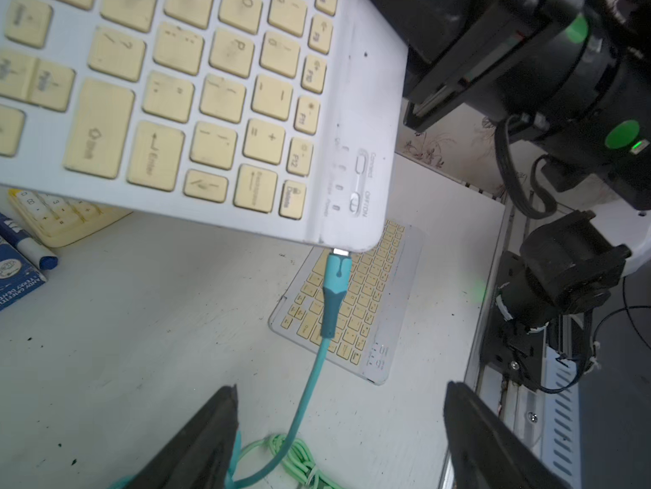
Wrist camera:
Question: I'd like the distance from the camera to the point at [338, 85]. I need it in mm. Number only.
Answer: 118

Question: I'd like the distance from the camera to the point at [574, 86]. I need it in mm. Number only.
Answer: 125

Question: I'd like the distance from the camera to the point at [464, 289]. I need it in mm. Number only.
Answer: 399

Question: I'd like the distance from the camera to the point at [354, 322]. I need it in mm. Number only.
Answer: 347

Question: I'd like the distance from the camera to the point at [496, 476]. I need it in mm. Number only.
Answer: 65

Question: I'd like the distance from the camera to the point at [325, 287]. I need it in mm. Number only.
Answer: 119

